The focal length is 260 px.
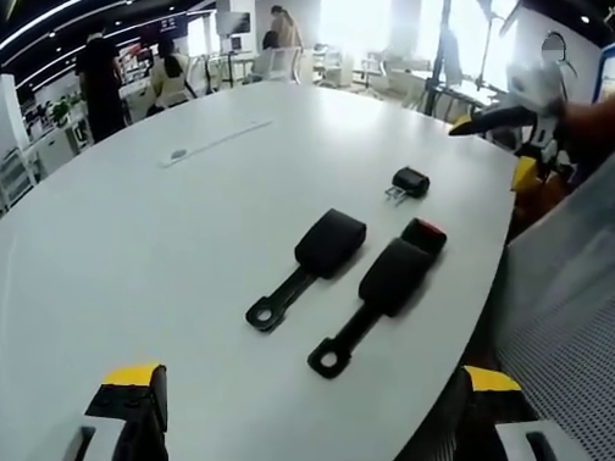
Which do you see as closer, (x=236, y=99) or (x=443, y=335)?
(x=443, y=335)

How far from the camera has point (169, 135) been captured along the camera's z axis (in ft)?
1.778

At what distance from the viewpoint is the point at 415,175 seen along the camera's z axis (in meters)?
0.379

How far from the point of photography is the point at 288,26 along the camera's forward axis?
246.1 centimetres

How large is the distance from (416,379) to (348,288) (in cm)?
11.3

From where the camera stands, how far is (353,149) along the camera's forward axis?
48.0 centimetres

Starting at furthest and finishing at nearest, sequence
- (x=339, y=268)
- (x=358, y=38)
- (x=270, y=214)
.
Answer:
(x=358, y=38) → (x=270, y=214) → (x=339, y=268)

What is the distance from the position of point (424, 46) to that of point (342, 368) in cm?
398.6

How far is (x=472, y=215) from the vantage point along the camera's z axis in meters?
0.350

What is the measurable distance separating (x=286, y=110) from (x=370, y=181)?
1.308ft

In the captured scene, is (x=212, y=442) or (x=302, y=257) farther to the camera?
(x=302, y=257)

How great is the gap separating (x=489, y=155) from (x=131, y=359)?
0.839m

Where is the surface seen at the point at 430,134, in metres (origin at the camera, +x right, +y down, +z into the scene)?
(0.325, -0.258, 0.601)

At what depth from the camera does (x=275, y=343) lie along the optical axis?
0.208m

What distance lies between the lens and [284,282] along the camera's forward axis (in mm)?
252

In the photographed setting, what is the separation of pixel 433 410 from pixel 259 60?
3.371 metres

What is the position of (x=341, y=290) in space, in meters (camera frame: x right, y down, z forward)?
(0.033, 0.060, 0.250)

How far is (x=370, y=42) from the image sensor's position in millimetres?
3031

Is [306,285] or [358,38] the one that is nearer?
[306,285]

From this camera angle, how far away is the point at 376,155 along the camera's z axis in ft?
1.534

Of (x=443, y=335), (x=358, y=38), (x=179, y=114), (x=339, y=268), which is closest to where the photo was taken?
(x=443, y=335)

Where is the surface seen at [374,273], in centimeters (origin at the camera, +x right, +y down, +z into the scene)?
(6.2, 4.0, 23.4)

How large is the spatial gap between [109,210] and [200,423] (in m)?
0.351
